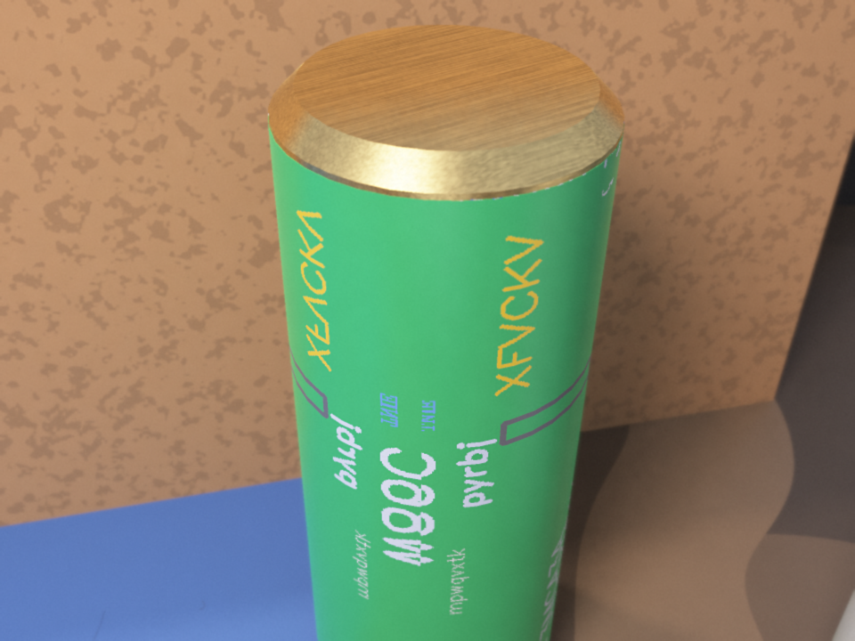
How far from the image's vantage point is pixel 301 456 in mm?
180

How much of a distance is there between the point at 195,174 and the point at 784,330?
16.7 centimetres

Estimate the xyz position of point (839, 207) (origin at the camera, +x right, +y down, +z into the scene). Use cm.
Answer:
(16.0, -4.4, 38.0)

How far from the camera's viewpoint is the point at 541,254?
13.5cm

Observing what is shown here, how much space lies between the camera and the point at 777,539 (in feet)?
0.81

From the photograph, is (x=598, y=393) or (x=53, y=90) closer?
(x=53, y=90)

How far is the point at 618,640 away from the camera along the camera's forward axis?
223mm

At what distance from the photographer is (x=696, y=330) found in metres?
0.26

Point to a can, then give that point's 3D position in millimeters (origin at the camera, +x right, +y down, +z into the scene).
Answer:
[441,320], at (2, 0, 137)

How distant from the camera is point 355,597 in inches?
7.20

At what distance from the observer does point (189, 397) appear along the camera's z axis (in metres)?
0.24

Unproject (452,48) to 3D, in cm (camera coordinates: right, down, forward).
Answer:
(0.4, -4.3, 15.3)

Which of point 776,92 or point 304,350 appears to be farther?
point 776,92

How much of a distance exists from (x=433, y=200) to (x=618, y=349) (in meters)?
0.15

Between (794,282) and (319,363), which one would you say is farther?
(794,282)

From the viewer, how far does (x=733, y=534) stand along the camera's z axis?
0.25 m

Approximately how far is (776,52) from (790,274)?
2.61 inches

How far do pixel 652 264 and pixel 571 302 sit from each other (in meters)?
0.11
